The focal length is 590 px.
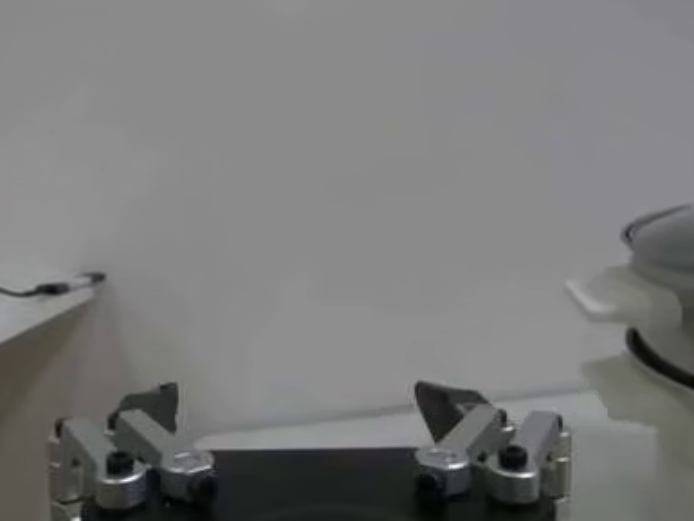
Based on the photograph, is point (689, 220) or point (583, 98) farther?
point (583, 98)

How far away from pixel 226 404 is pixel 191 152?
30.8cm

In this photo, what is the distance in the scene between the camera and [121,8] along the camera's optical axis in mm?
647

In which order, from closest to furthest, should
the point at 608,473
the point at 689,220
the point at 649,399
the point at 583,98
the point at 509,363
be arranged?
the point at 649,399, the point at 689,220, the point at 608,473, the point at 583,98, the point at 509,363

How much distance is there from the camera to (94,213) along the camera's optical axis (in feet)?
2.238

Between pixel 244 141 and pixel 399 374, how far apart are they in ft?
1.062

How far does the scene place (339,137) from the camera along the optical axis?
26.20 inches

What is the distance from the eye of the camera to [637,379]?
0.382m

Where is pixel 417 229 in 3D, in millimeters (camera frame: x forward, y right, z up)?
(680, 76, 34)

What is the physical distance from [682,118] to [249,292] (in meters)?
0.496

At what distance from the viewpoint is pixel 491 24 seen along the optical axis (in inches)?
25.42

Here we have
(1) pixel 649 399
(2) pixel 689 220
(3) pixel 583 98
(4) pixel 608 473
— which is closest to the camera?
(1) pixel 649 399

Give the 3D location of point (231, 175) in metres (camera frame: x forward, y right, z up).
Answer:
(0.673, -0.135, 0.098)

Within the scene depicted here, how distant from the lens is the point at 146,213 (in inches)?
26.83

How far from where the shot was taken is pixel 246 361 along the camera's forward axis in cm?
70.8

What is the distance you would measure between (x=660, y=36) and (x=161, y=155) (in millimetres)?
545

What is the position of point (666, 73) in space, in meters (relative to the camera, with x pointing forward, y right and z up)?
(0.650, 0.323, 0.192)

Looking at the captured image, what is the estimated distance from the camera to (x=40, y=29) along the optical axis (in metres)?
0.651

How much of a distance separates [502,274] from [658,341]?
317 millimetres

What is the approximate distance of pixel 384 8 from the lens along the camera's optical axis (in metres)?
0.644

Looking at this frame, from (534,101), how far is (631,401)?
377mm

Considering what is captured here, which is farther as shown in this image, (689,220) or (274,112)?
(274,112)

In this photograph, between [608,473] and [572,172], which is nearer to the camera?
[608,473]
